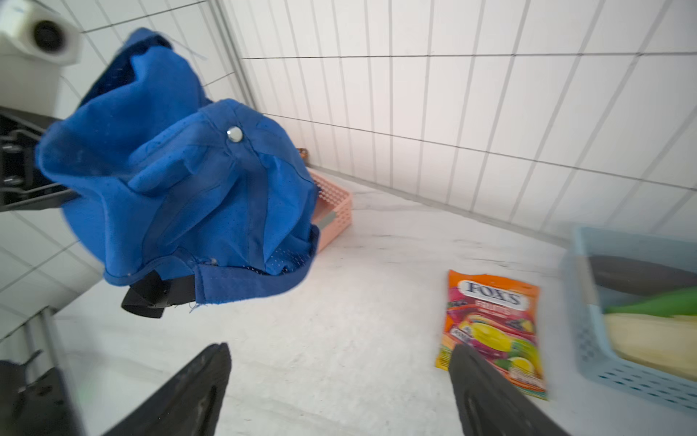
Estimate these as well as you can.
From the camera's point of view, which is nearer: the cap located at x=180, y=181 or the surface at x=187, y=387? The surface at x=187, y=387.
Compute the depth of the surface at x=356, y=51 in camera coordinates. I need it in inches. The camera is 20.9 inches from the surface at x=356, y=51.
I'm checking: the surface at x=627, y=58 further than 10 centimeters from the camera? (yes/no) Yes
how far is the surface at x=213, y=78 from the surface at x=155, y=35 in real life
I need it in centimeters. roughly 67.0 centimeters
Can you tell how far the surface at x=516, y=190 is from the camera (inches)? Depth: 19.6 inches.
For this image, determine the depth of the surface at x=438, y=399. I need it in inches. About 13.6 inches.
